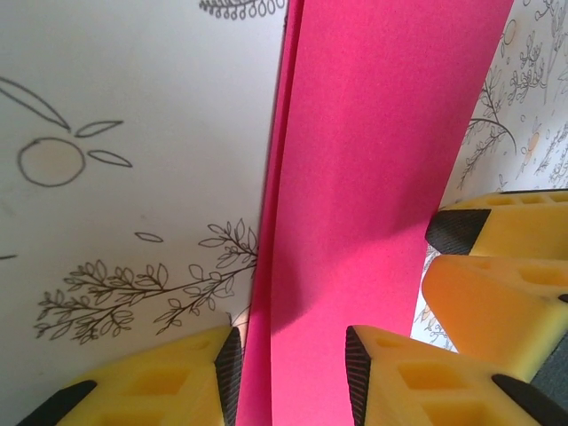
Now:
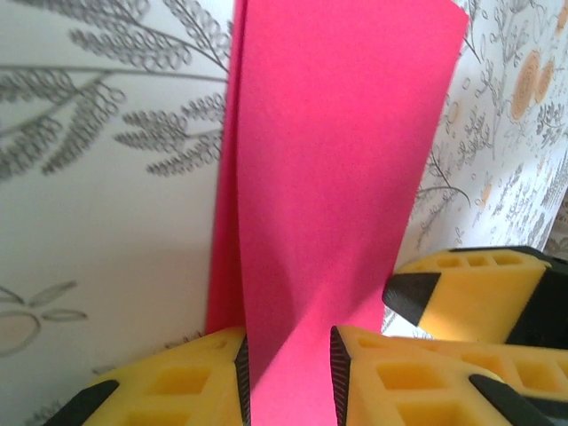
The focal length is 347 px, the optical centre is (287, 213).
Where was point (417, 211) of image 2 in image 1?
[464, 143]
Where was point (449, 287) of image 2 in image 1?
[500, 224]
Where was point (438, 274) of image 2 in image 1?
[488, 211]
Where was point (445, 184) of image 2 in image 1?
[494, 118]
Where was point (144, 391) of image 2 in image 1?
on the gripper
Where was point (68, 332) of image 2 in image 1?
[115, 179]
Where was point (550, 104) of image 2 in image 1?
out of view
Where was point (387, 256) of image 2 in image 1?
[431, 186]
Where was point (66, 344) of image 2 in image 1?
[112, 194]
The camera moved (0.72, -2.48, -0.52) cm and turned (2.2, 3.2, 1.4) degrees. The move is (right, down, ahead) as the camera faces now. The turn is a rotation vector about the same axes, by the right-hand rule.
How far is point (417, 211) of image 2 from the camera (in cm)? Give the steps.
In image 1: (464, 143)
Lens distortion: small
Corrected for the turn = (464, 143) rotated by (-2.2, -3.2, -1.4) degrees = (438, 154)
Parallax in y = 154 - 211 = -57 px
Pixels from centre = 154 - 213 = -59 px
Depth = (focal length * move down - pixels from centre * move ahead) / parallax = (347 * (-2.48) - (-59) * (-0.52)) / (-57) = (-860.56 - 30.68) / (-57) = -891.24 / (-57) = 15.6 cm
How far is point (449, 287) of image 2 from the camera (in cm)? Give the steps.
In image 1: (500, 224)
Lens distortion: small
Corrected for the turn = (500, 224) rotated by (-2.2, -3.2, -1.4) degrees = (475, 232)
Parallax in y = 232 - 287 = -55 px
Pixels from centre = 232 - 213 = 19 px
Depth = (focal length * move down - pixels from centre * move ahead) / parallax = (347 * (-2.48) - 19 * (-0.52)) / (-55) = (-860.56 - (-9.88)) / (-55) = -850.68 / (-55) = 15.5 cm
